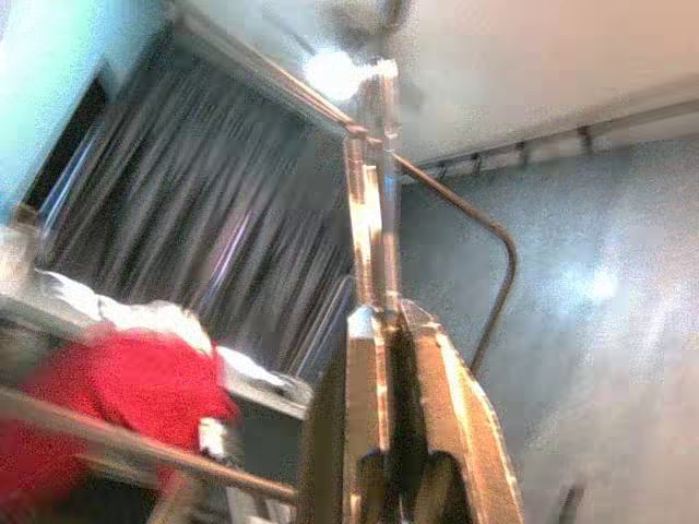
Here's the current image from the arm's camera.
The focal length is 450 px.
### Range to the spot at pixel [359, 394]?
74mm.

